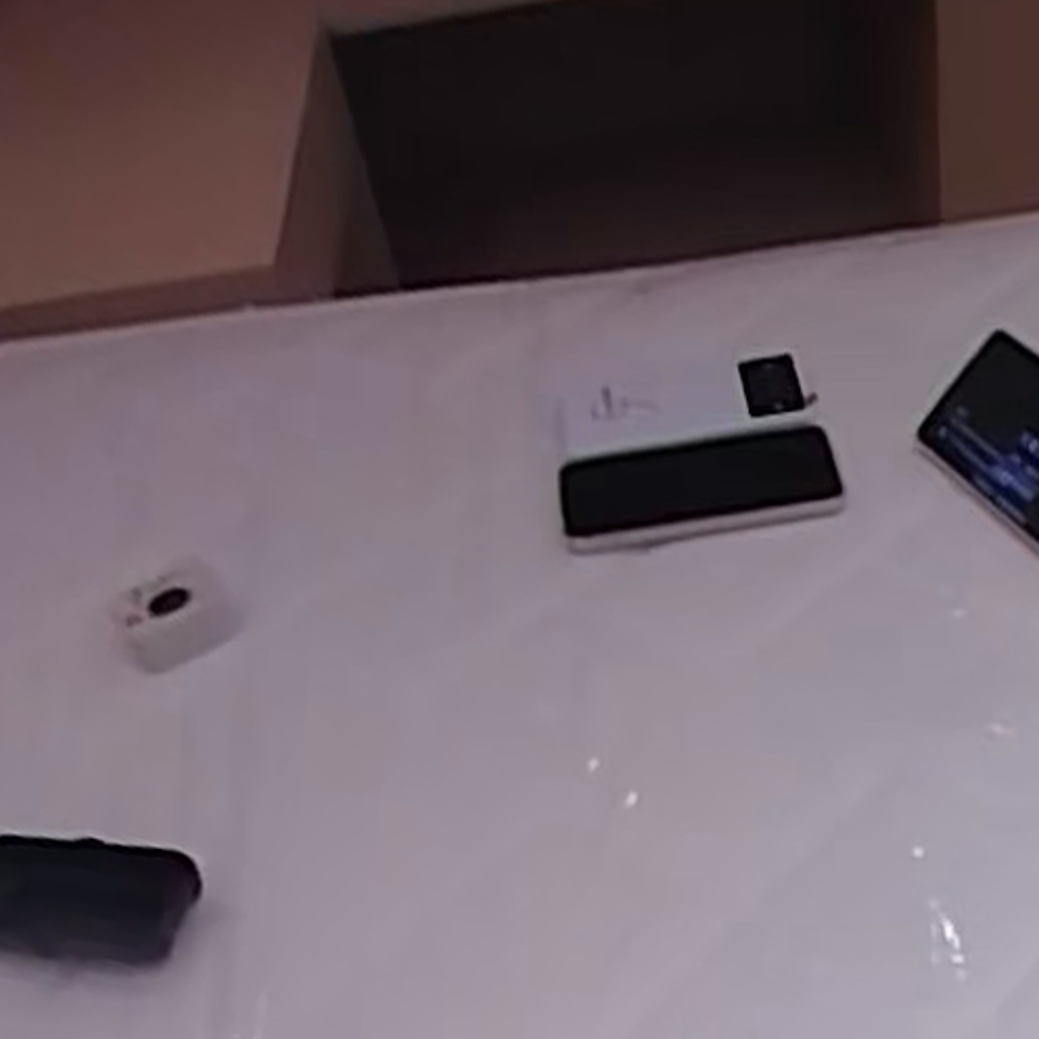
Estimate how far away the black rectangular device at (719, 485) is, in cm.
90.3
